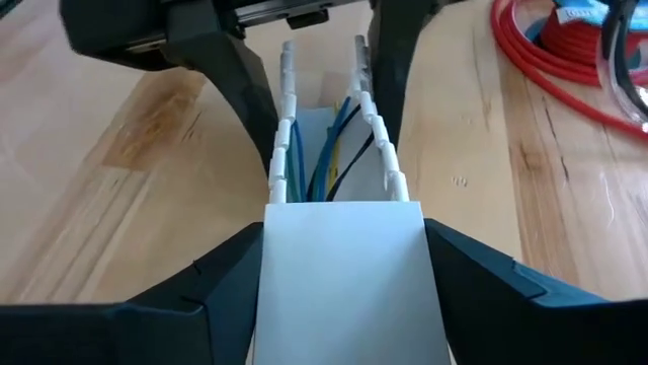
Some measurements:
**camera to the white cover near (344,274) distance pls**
Around 0.086 metres.

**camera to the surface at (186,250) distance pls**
Around 0.152 metres.

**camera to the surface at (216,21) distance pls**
Around 0.123 metres.

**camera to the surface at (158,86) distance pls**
Around 0.208 metres.

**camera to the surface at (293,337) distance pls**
Around 0.079 metres.

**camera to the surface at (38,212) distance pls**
Around 0.166 metres.

